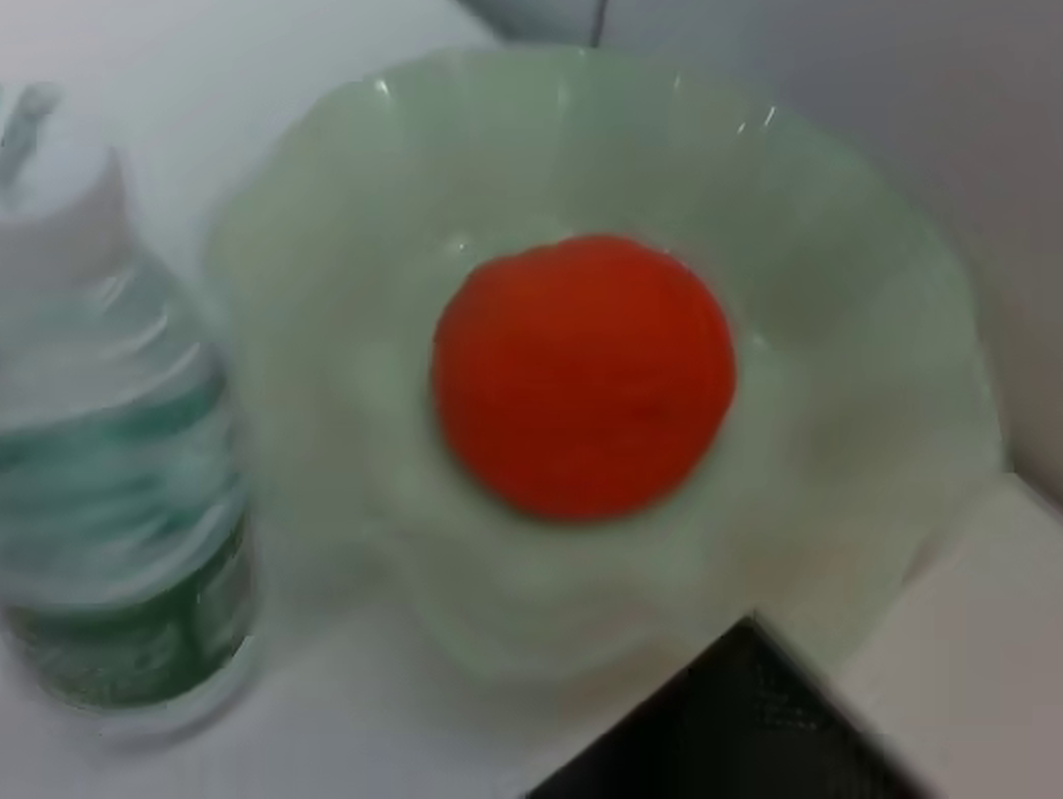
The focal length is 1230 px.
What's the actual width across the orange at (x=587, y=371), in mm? 80
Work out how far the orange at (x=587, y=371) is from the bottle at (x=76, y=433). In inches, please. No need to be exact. 5
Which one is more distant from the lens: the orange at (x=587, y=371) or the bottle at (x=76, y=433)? orange
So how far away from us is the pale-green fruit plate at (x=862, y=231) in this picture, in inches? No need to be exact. 15
